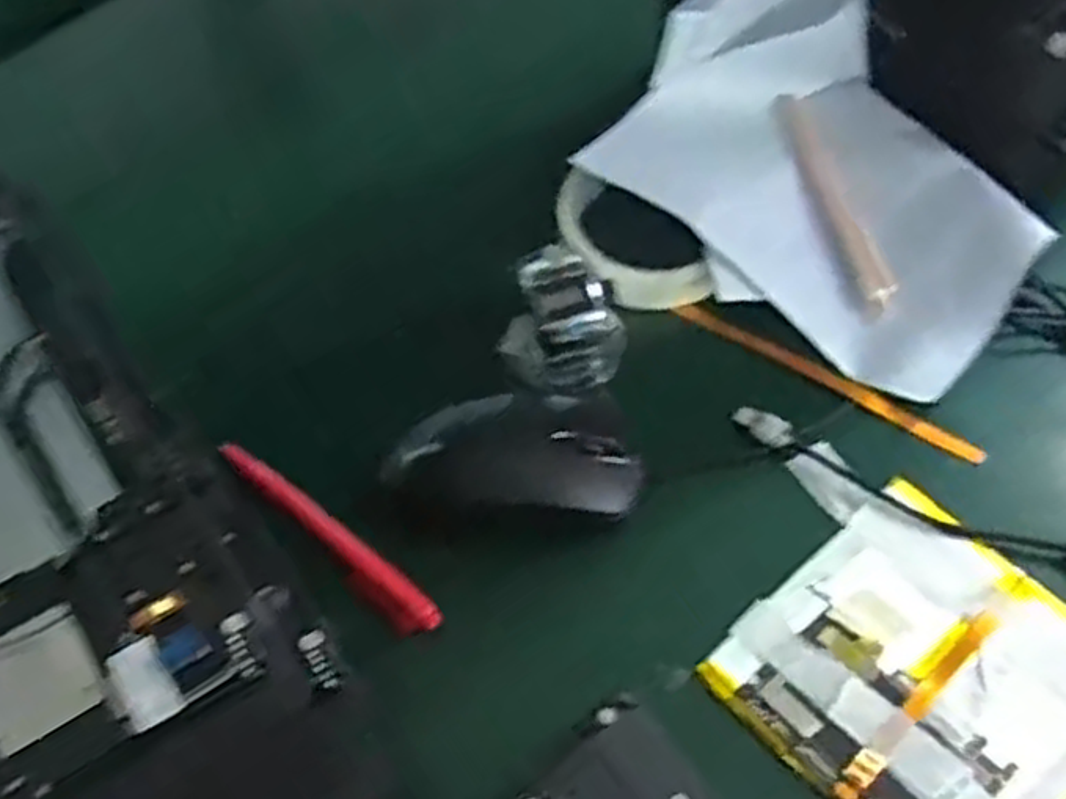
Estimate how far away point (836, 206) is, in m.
0.51
